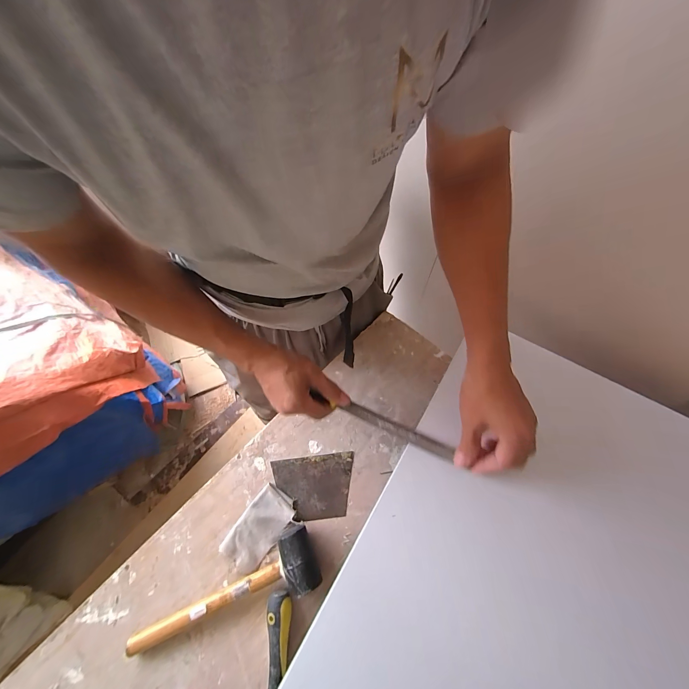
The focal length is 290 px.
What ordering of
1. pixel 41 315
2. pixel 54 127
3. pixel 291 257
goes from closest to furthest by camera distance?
pixel 54 127 → pixel 291 257 → pixel 41 315

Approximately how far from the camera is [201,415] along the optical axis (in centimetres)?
135.3

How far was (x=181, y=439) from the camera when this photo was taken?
130.0 centimetres

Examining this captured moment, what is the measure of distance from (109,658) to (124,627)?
1.27 inches

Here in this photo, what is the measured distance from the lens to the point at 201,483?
48.06 inches

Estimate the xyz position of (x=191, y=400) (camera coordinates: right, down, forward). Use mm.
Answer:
(-720, 261, 1368)

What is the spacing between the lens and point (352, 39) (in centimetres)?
16.4

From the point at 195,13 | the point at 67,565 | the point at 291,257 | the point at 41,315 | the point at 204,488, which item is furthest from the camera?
the point at 67,565

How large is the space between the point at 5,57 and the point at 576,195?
1.804ft

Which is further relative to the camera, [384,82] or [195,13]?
[384,82]

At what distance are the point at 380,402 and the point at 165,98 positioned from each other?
50.3cm

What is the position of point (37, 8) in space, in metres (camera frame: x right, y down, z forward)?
(-0.142, -0.155, 0.134)

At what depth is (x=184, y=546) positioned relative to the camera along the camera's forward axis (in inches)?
18.31

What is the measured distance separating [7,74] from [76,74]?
3.0cm

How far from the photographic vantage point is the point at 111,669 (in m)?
0.401

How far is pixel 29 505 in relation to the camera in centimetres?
83.9

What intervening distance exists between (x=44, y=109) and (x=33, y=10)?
0.042 meters

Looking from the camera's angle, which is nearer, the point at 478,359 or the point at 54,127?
the point at 54,127

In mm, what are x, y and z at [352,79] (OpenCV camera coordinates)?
(5, -164, 181)

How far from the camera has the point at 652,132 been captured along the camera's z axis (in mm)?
298

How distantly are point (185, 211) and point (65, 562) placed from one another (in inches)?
59.36

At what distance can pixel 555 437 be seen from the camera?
48.2cm

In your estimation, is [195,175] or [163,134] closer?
[163,134]
